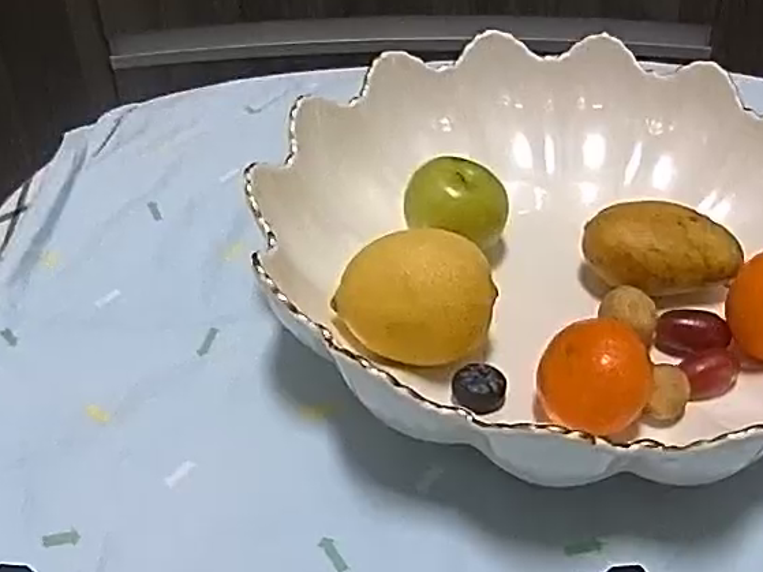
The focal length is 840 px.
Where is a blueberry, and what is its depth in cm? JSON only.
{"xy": [475, 385], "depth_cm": 32.3}
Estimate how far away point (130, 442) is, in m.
0.332
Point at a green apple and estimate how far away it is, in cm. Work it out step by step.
Location: (452, 194)
Edge pixels: (407, 184), (508, 211)
Apparent span = sqrt((508 - 407)^2 + (211 - 184)^2) = 105 px
Real span ≈ 4.7 cm
Depth = focal length * real span / apparent span = 840 * 4.7 / 105 = 37.6 cm
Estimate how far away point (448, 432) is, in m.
0.272
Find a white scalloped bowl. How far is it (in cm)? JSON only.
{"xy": [582, 127], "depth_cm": 42.2}
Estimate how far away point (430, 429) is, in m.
0.277
